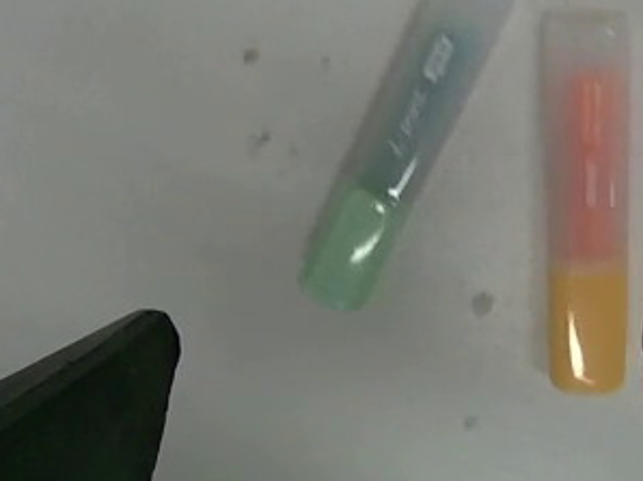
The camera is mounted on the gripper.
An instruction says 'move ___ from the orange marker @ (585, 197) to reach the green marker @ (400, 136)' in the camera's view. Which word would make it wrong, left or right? right
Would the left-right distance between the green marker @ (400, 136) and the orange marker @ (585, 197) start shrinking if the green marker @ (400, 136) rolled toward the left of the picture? no
